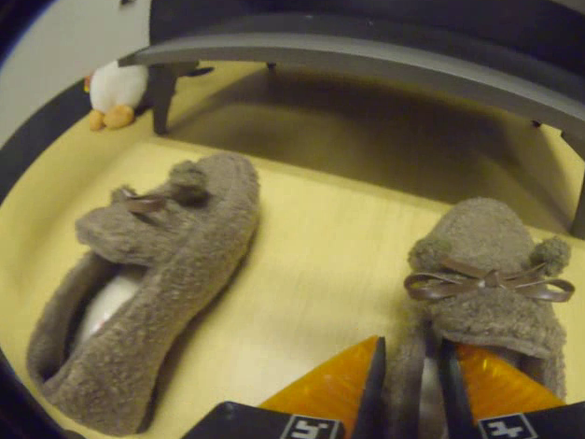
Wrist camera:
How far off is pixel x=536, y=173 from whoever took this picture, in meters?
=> 0.238 meters
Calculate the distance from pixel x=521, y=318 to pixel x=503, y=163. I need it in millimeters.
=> 241 millimeters
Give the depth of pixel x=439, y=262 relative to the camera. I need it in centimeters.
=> 11.3 centimeters
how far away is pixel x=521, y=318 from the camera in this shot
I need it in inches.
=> 3.2 inches
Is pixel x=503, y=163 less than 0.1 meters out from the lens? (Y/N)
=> N
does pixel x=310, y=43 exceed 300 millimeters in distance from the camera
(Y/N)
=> N
